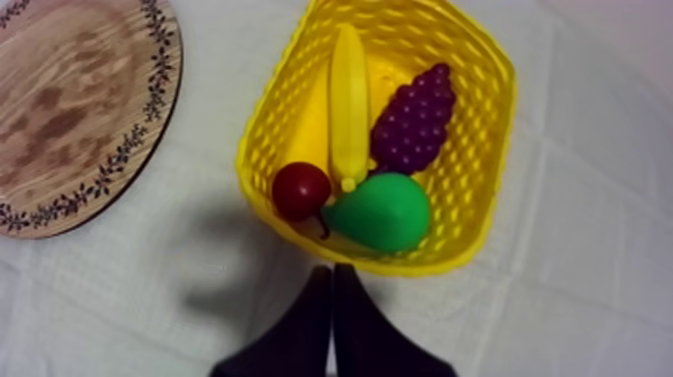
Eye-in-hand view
Slicing the image top to bottom at a point between the grapes at <414, 118> and the small red fruit at <300, 191>, would the grapes at <414, 118> be in the left or right half?
Answer: right
If you flipped this picture across its vertical axis, on which side of the grapes at <414, 118> would the small red fruit at <300, 191> be: right or left?
Answer: right
